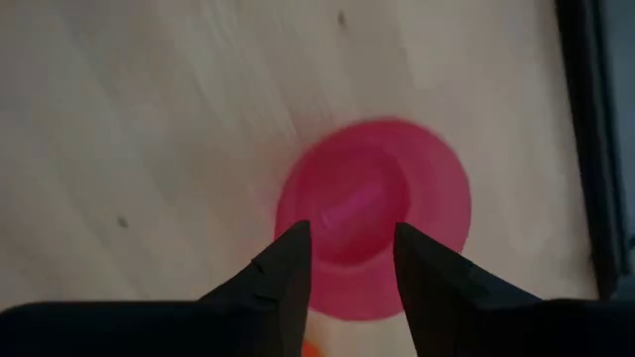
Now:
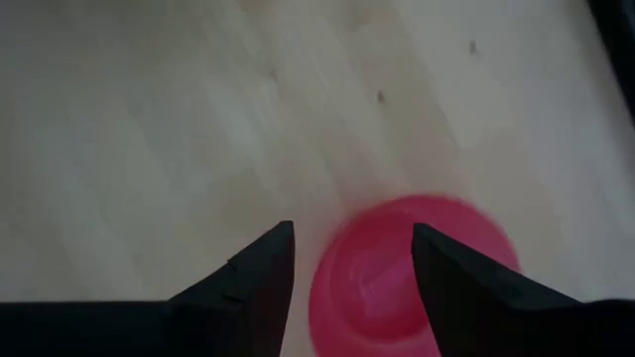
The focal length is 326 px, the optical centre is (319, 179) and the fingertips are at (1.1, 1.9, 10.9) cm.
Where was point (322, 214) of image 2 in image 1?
[278, 142]
